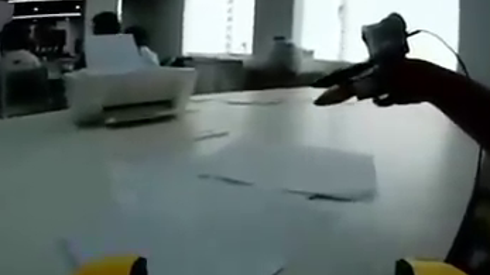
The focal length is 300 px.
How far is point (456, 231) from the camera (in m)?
0.318
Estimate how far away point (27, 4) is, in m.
4.063
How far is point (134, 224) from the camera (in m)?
0.320
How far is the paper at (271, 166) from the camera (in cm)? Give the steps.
True size ≈ 32.5 cm
Endpoints: (200, 158), (374, 179)
Apparent size = √((374 − 200)² + (179 − 158)²) = 175 px
Depth = focal length × true size ÷ apparent size = 300 × 32.5 ÷ 175 = 55.7 cm
